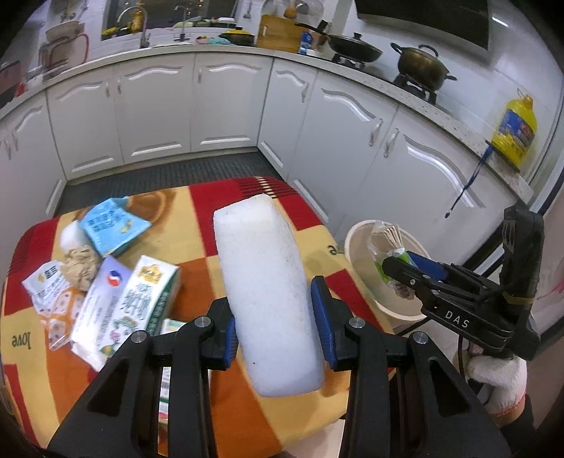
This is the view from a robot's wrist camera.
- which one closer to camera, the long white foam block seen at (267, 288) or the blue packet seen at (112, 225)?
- The long white foam block, it seems.
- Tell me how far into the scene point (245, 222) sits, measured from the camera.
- About 10.3 cm from the camera.
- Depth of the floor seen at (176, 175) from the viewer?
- The camera is 118.6 cm from the floor seen at (176, 175).
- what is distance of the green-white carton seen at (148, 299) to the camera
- Around 17.4 cm.
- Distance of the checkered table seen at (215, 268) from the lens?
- It's 25.9 cm away.
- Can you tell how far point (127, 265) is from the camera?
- I'd say 22.7 cm.
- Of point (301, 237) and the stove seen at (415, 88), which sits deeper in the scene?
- Looks like the stove seen at (415, 88).
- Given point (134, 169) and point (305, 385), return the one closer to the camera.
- Point (305, 385) is closer to the camera.
